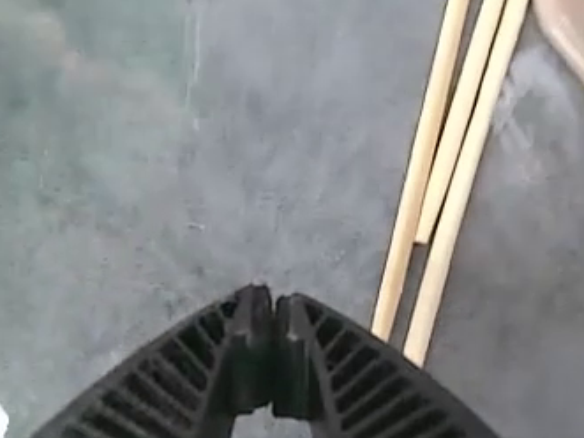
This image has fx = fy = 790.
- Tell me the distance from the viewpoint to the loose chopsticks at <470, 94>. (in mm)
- 217 millimetres.
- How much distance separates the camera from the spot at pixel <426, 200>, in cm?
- 21 centimetres.
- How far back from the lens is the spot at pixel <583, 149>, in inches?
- 9 inches.
